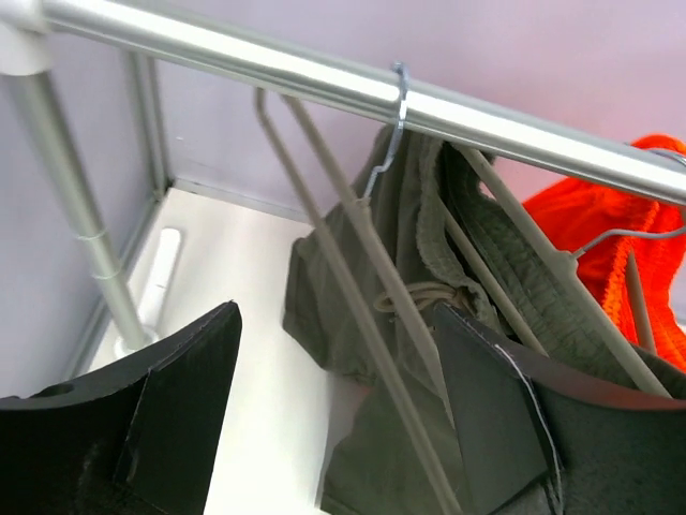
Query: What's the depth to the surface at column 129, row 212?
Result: 62 cm.
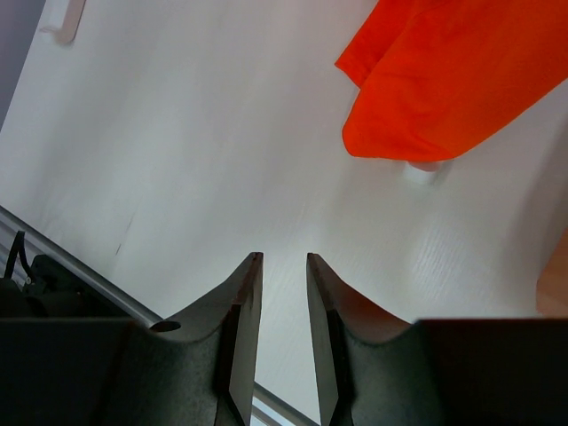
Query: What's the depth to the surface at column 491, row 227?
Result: 30 cm.
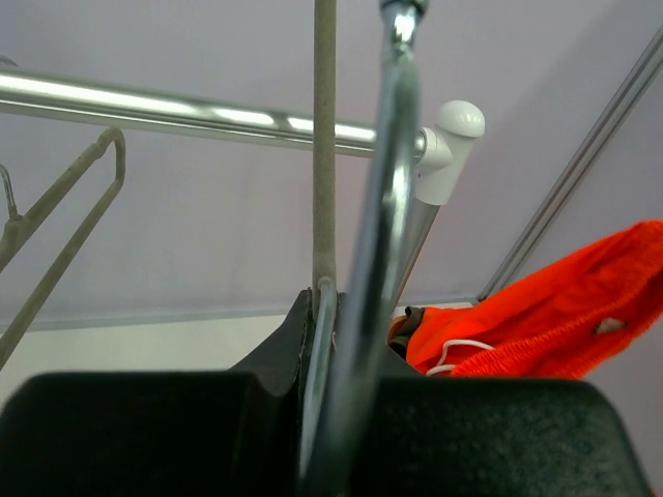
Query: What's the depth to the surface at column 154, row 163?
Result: 53 cm.
